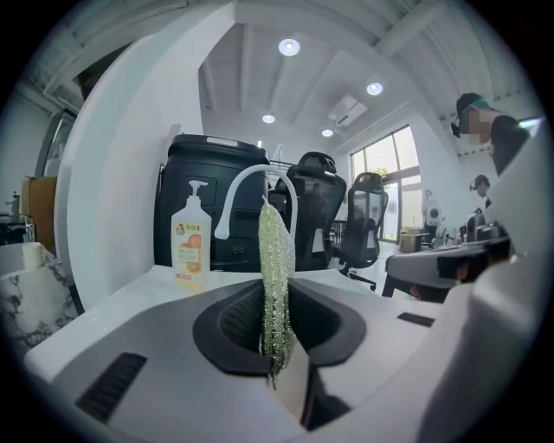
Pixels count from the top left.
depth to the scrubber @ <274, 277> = 0.10 meters
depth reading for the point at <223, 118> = 4.19 meters
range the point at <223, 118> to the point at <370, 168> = 6.71 meters
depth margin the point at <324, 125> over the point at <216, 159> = 4.56 meters
